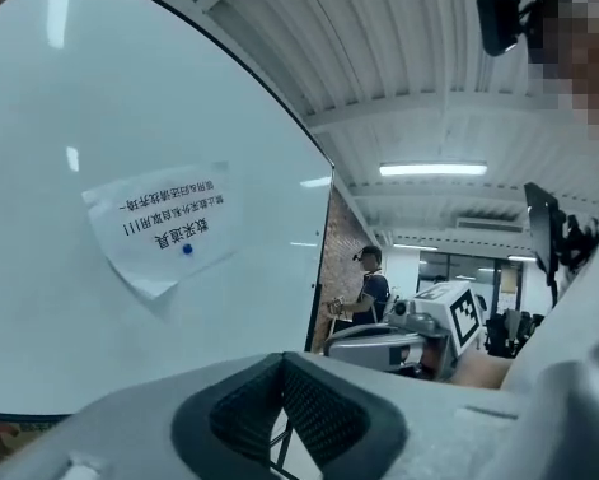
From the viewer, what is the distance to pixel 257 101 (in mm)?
510

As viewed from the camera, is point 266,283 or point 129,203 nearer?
point 129,203

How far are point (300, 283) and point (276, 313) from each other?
16.1 centimetres

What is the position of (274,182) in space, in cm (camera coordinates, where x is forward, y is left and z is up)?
(56.7, 7.4, 17.3)

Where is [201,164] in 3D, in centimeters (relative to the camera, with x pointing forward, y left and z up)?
(37.0, 20.3, 16.4)

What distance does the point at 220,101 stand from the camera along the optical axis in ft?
1.332

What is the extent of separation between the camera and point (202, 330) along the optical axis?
362 millimetres

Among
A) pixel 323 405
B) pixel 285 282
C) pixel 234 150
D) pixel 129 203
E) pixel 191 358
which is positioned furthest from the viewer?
pixel 285 282

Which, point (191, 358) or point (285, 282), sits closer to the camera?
point (191, 358)

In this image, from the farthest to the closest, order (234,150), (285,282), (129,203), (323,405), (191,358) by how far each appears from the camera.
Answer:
1. (285,282)
2. (234,150)
3. (191,358)
4. (129,203)
5. (323,405)

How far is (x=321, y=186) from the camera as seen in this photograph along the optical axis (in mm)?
825

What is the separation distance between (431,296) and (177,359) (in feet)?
1.511

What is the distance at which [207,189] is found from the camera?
384 mm

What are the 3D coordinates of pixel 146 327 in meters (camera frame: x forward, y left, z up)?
(0.262, 0.275, -0.153)

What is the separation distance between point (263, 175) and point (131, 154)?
33.5 cm

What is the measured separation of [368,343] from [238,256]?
1.210ft

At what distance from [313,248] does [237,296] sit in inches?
15.67

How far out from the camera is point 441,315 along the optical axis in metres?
0.166

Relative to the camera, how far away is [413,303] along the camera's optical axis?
21.0cm

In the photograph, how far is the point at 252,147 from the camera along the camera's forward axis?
49.4 cm

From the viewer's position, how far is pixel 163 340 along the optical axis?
0.286 meters

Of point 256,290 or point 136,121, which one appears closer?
point 136,121

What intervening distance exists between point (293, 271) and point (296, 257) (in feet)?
0.172
